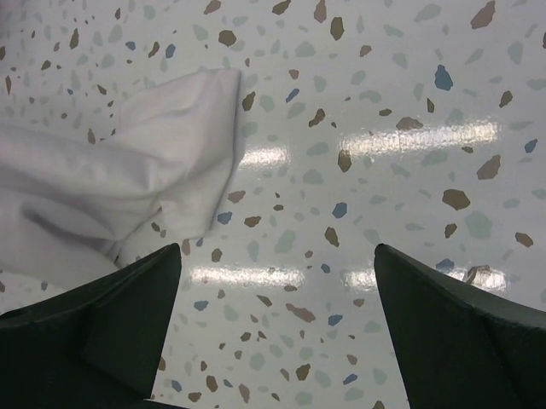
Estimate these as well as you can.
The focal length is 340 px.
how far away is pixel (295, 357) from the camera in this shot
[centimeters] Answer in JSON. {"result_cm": 33.3}
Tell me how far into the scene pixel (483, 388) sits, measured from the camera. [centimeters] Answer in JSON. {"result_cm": 7.1}
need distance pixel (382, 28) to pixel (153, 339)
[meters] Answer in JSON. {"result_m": 0.295}
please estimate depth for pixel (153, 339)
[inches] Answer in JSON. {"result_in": 4.6}
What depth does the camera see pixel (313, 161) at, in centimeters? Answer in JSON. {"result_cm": 31.5}
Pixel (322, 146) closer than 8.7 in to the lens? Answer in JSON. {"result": false}
